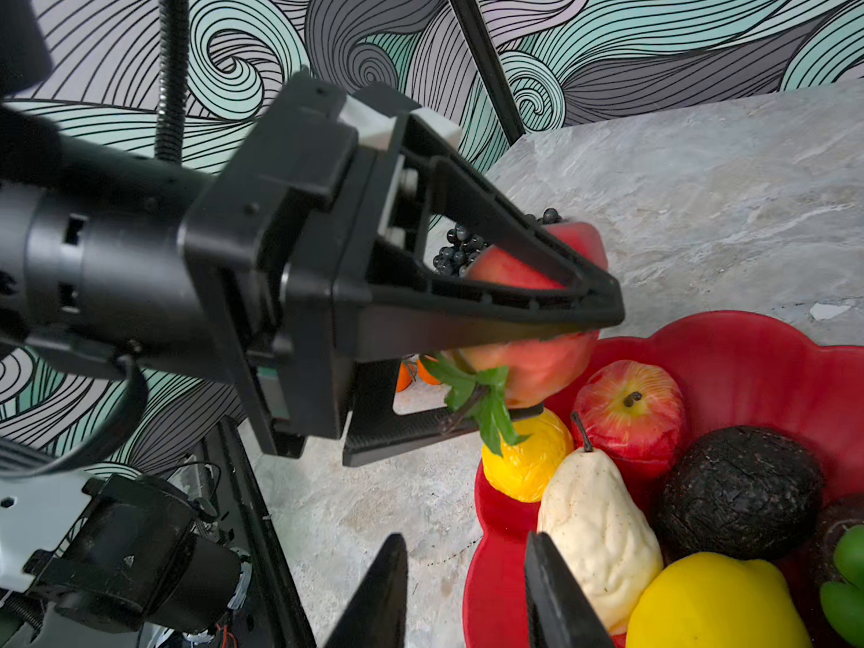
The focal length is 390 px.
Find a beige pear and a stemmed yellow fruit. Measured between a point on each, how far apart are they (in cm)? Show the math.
Beige pear: pixel (596, 530), depth ≈ 18.8 cm
Stemmed yellow fruit: pixel (518, 463), depth ≈ 22.3 cm
Offset in the image plane ≈ 3.7 cm
Depth offset = 22.3 - 18.8 = 3.5 cm
Distance = sqrt(offset in the image plane^2 + depth offset^2) = sqrt(3.7^2 + 3.5^2) = 5.1 cm
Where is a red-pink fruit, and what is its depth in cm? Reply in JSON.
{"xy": [539, 363], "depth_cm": 11.6}
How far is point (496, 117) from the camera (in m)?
0.801
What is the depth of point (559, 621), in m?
0.067
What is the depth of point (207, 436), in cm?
60.4
